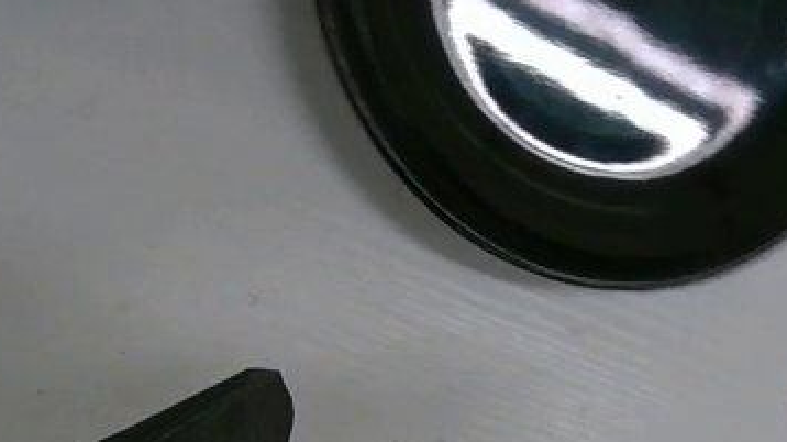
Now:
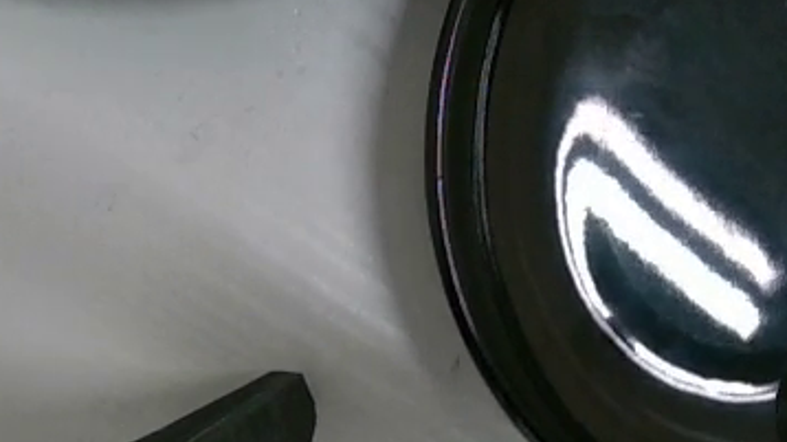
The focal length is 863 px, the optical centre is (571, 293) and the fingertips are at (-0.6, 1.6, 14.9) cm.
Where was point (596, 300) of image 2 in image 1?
[499, 115]
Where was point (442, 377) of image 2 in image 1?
[389, 203]
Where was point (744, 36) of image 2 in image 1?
out of view
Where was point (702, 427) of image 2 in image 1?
[615, 201]
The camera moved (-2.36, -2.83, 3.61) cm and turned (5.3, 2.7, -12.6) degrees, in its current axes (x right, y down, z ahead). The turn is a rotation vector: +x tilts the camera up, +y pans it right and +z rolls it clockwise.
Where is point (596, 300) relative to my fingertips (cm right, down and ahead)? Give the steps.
Match in image 1: (499, 115)
Lens distortion: small
With the camera's turn undone = (499, 115) rotated by (-5.3, -2.7, 12.6) degrees = (491, 180)
Disparity in y = 180 − 300 = -120 px
Pixels from centre = 180 − 293 = -113 px
Depth = (focal length × move down − pixels from centre × move ahead) / disparity = (863 × (-2.83) − (-113) × 3.61) / (-120) = (-2442.29 − (-407.93)) / (-120) = -2034.36 / (-120) = 17.0 cm
Right of the camera = (x − centre x) × depth / focal length = (596 − 571) × 17.0 / 863 = 0.5 cm
Down from the camera = (y − centre y) × depth / focal length = (300 − 293) × 17.0 / 863 = 0.1 cm
Offset = (right, down, depth) − fingertips = (0.5, 0.1, 17.0) − (-0.6, 1.6, 14.9) = (1.1, -1.5, 2.1) cm
Is that point where the fingertips would close? no
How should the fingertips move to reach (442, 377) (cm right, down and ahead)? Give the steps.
Match in image 1: (389, 203)
Lens distortion: small
With the camera's turn undone = (389, 203) rotated by (-5.3, -2.7, 12.6) degrees = (363, 240)
Disparity in y = 240 − 377 = -137 px
Pixels from centre = 240 − 293 = -53 px
Depth = (focal length × move down − pixels from centre × move ahead) / disparity = (863 × (-2.83) − (-53) × 3.61) / (-137) = (-2442.29 − (-191.33)) / (-137) = -2250.96 / (-137) = 16.4 cm
Right of the camera = (x − centre x) × depth / focal length = (442 − 571) × 16.4 / 863 = -2.5 cm
Down from the camera = (y − centre y) × depth / focal length = (377 − 293) × 16.4 / 863 = 1.6 cm
Offset = (right, down, depth) − fingertips = (-2.5, 1.6, 16.4) − (-0.6, 1.6, 14.9) = (-1.9, 0.0, 1.5) cm
Is that point where the fingertips would close? maybe
